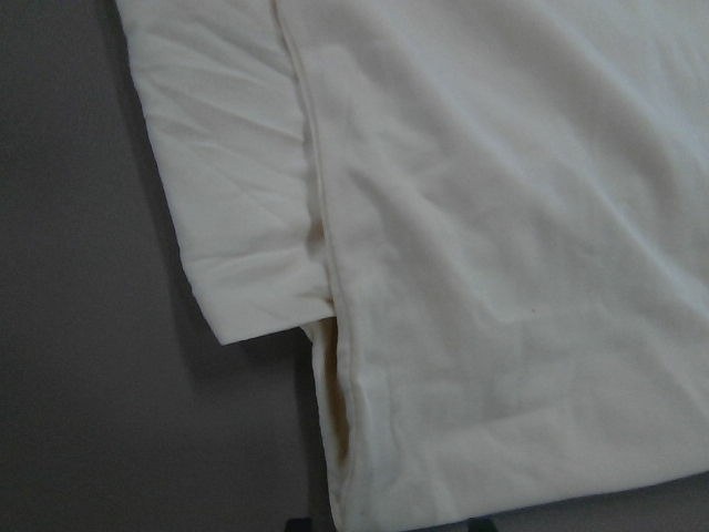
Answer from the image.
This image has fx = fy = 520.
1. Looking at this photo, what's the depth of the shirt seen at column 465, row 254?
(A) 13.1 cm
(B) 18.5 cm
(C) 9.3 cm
B
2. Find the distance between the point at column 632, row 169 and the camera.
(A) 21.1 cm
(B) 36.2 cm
A
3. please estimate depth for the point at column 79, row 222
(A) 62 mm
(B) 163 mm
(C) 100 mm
B
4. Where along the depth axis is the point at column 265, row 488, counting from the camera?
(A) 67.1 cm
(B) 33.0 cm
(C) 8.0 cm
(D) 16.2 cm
D
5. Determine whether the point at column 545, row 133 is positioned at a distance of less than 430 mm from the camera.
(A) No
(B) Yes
B
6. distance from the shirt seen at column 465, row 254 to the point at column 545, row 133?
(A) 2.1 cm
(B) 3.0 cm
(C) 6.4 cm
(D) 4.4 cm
C
